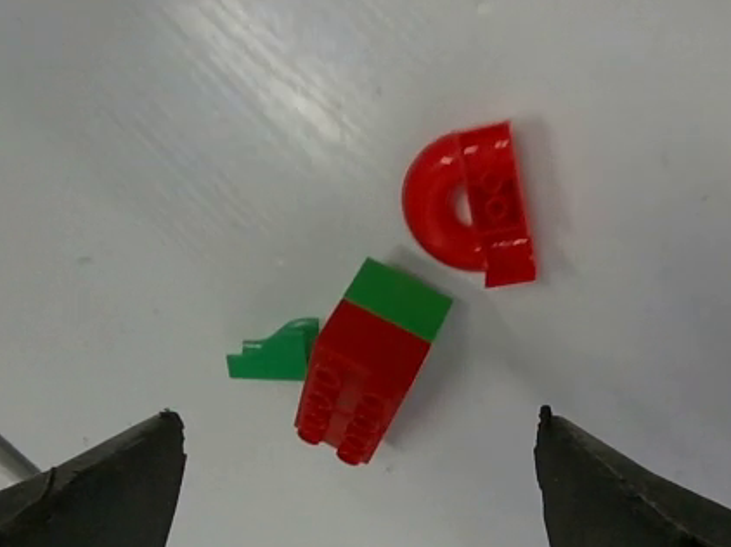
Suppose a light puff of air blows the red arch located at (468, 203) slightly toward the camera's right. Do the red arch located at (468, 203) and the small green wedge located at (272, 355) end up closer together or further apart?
further apart
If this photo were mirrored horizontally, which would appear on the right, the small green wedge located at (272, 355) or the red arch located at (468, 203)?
the small green wedge
